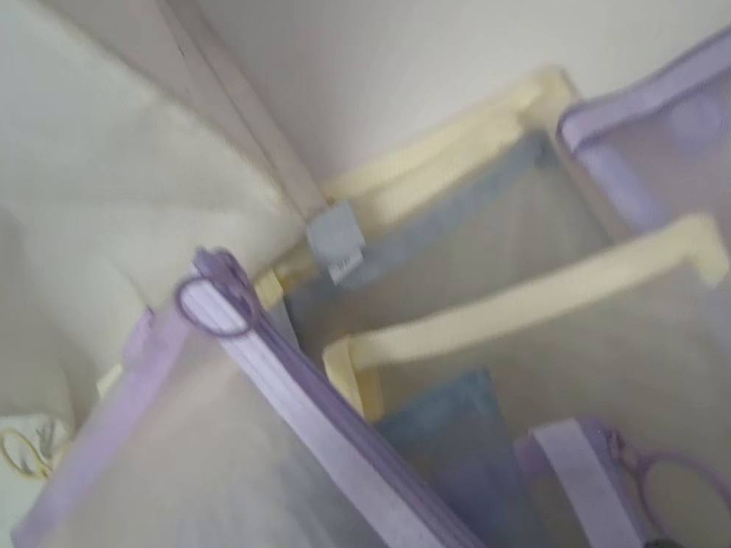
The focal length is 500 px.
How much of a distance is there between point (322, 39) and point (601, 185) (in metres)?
0.160

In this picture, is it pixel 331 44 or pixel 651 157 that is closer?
pixel 651 157

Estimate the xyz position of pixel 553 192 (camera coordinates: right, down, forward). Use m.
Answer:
(0.061, -0.024, 0.160)

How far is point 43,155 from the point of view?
13.3 cm

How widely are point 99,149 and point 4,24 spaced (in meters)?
0.036

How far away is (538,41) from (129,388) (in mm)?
211

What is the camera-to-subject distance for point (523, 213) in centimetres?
16.0

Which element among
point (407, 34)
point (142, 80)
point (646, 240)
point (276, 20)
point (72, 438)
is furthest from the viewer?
point (276, 20)

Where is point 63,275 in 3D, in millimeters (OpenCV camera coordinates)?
(-99, 1, 166)

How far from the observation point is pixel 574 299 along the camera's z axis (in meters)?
0.141

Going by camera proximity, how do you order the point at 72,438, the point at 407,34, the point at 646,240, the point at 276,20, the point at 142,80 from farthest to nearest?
the point at 276,20 → the point at 407,34 → the point at 72,438 → the point at 646,240 → the point at 142,80

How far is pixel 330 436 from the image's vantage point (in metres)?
0.128

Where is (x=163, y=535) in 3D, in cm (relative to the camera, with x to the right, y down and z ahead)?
(-6.8, 8.3, 16.5)

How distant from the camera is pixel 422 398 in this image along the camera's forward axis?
0.458 feet

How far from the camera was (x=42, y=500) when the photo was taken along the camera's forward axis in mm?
183

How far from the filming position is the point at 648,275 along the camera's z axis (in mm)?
138

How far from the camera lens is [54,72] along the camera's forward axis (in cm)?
11.4

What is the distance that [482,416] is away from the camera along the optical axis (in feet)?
0.431

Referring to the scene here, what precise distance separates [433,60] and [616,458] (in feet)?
0.575

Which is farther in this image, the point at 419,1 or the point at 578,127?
the point at 419,1

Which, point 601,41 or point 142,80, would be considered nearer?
point 142,80

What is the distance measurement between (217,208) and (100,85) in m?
0.053

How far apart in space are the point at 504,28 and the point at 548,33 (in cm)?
1.9
